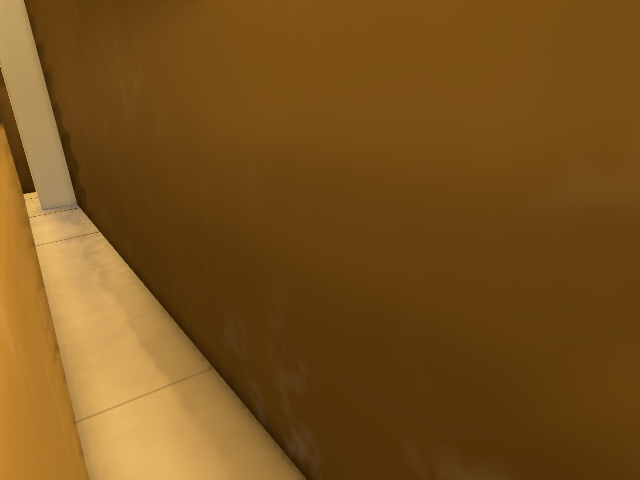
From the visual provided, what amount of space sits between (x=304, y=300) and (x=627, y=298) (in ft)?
0.79

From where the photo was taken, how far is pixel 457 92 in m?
0.20

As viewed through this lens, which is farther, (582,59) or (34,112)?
(34,112)

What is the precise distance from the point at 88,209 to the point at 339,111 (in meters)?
1.57

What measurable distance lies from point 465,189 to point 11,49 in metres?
2.06

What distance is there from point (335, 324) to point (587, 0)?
24.4 cm

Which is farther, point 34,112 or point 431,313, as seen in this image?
point 34,112

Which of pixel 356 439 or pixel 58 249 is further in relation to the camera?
pixel 58 249

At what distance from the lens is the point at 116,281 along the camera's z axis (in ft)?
3.44

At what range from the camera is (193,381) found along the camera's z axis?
64.7 centimetres

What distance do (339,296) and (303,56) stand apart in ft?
0.51

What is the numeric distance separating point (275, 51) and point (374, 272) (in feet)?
0.53

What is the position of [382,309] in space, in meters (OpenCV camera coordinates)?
(0.037, 0.042, 0.283)

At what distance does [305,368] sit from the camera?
1.316ft

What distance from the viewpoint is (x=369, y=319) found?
11.73 inches

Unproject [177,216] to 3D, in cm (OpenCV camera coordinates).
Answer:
(-19.2, -3.2, 63.5)

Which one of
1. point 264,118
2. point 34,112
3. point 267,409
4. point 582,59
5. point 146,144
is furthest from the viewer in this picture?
point 34,112

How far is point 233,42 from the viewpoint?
364 mm

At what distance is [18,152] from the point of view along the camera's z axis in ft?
7.65

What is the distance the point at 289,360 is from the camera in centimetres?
42.7

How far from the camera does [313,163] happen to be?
0.31m

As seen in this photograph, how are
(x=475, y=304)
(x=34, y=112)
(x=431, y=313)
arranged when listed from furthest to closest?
(x=34, y=112)
(x=431, y=313)
(x=475, y=304)

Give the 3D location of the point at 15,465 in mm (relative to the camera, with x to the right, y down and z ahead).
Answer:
(-77, 57, 119)
